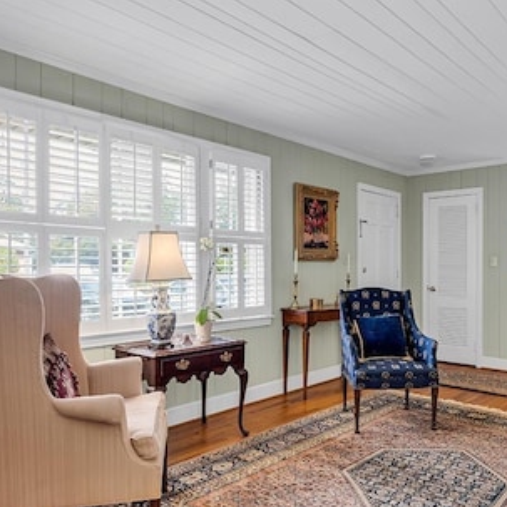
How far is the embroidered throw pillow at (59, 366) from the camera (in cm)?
220.9
